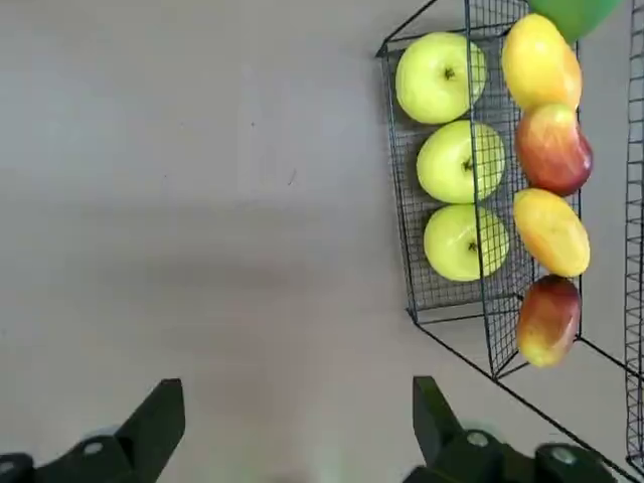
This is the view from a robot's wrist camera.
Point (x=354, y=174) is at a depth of 57.6cm.
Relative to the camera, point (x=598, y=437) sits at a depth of 66.3cm.
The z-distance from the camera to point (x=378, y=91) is 55.4cm.
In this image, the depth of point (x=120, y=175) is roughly 57.6cm.
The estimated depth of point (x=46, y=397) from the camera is 64.5cm.
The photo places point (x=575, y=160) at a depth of 37.5cm.
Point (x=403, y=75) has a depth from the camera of 48.4cm.
